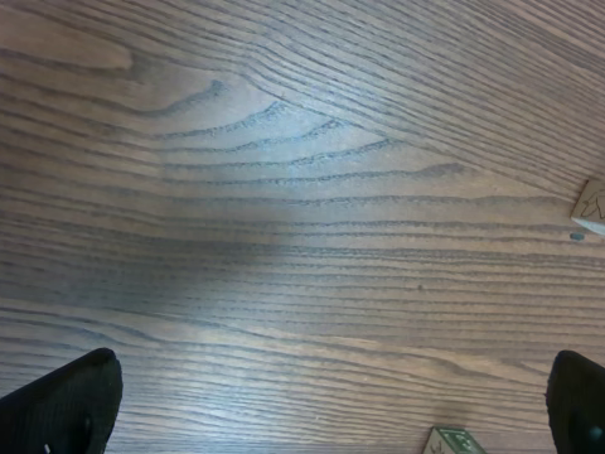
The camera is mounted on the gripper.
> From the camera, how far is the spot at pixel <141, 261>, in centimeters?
20.5 cm
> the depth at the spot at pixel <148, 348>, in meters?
0.216 m
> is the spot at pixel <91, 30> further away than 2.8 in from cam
yep
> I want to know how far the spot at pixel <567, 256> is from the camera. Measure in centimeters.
27.9 cm
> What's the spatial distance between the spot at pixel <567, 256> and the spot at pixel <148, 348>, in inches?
11.0 in
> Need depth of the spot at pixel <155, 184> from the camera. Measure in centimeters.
19.9 cm
